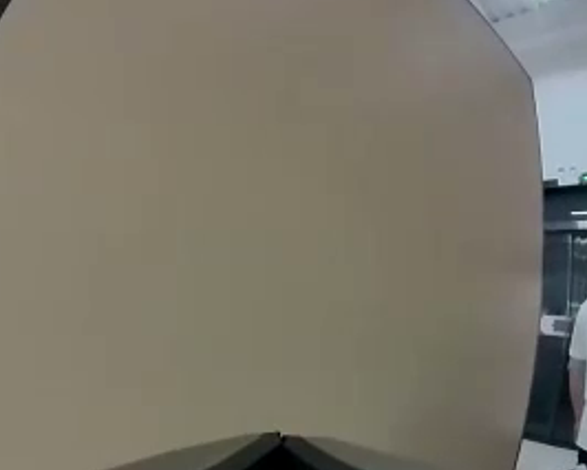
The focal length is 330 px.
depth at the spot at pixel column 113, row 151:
0.213 m
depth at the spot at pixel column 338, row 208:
0.318 m
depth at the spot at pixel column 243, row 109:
0.273 m
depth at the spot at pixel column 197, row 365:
0.230 m
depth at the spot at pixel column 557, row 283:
3.361 m
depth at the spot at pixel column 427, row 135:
0.414 m
